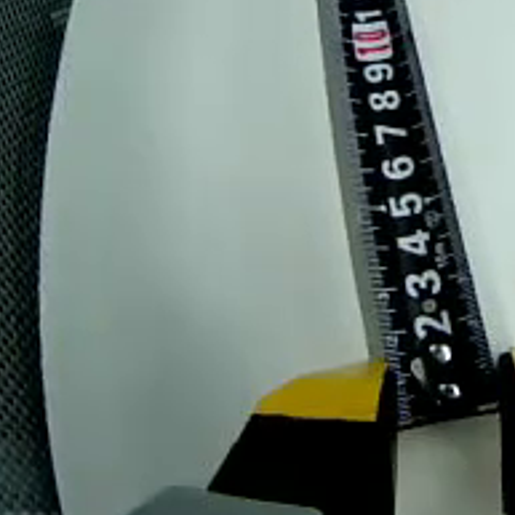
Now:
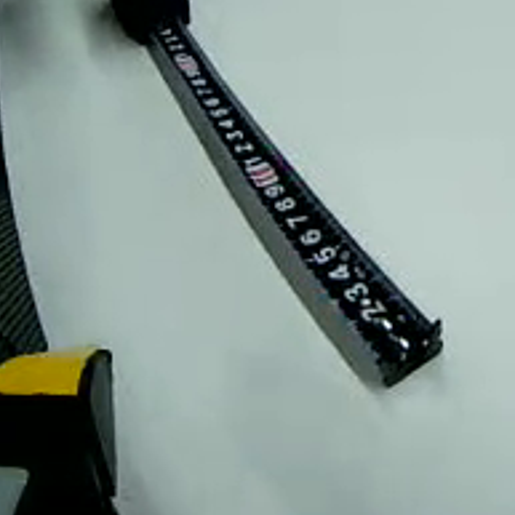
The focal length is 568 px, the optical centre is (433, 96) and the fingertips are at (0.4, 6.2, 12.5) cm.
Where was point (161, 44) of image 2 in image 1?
out of view
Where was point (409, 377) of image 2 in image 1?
[438, 420]
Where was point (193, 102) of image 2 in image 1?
out of view
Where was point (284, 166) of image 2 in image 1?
[405, 37]
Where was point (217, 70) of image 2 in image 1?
out of view
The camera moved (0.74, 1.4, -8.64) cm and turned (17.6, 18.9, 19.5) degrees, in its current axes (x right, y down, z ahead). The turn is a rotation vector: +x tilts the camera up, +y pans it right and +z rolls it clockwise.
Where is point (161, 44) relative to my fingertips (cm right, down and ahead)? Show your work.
Same point in image 1: out of view, so can't triangulate
Depth by eye: about 30.4 cm
Right of the camera: about -15.9 cm
Down from the camera: about -3.0 cm
From the fingertips = (right, down, depth) - fingertips = (-15.9, -3.0, 30.4) - (0.4, 6.2, 12.5) = (-16.3, -9.2, 17.9) cm
Between the fingers? no
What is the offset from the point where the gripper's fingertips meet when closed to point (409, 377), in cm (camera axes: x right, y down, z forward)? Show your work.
Same point in image 1: (438, 420)
Lens distortion: noticeable, but triangulation still works here
Without the rotation = (438, 420) rotated by (-17.6, -18.9, -19.5) degrees = (402, 727)
Shift in y = 727 - 377 = 350 px
Pixels from centre = 727 - 96 = 631 px
Depth = (focal length * move down - pixels from centre * move ahead) / shift = (568 * 1.4 - 631 * (-8.64)) / 350 = (795.2 - (-5451.84)) / 350 = 6247.04 / 350 = 17.8 cm
Right of the camera: about -0.8 cm
Down from the camera: about 9.7 cm
From the fingertips = (right, down, depth) - fingertips = (-0.8, 9.7, 17.8) - (0.4, 6.2, 12.5) = (-1.2, 3.5, 5.3) cm
Between the fingers? no
